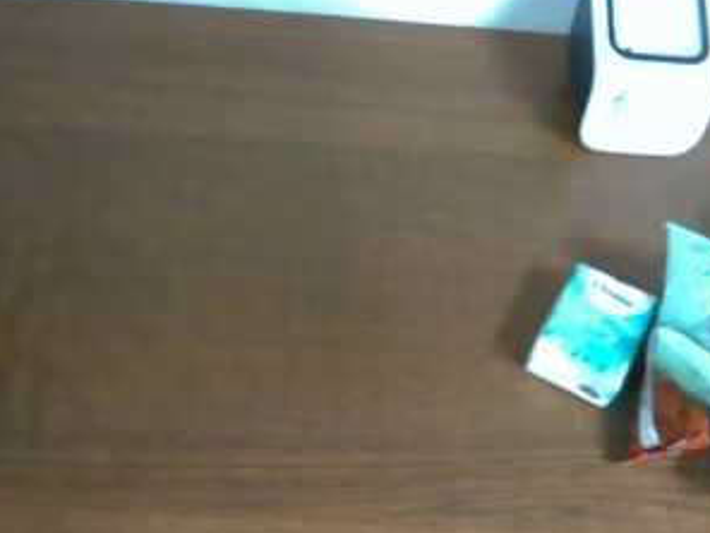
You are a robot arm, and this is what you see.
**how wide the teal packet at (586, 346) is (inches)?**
About 2 inches

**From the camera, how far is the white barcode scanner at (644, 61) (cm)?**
About 53 centimeters

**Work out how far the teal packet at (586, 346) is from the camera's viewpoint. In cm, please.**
About 44 centimeters

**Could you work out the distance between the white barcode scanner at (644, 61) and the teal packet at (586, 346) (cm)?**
About 23 centimeters

